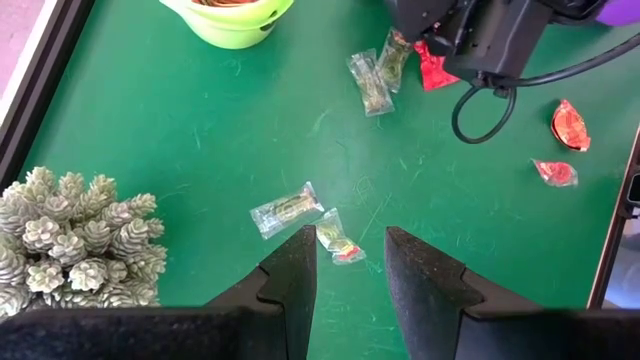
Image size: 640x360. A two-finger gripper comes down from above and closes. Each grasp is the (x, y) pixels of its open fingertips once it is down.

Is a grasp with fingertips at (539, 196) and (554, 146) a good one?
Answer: Yes

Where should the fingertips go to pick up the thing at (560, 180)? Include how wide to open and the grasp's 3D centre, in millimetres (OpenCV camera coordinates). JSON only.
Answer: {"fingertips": [[551, 155], [551, 194]], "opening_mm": 54, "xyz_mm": [312, -11, 440]}

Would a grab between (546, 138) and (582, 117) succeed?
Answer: Yes

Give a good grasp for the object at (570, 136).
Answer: [[544, 139], [579, 110]]

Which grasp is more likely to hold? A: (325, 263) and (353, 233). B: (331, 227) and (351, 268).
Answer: A

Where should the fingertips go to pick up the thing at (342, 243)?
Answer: [[314, 236], [363, 253]]

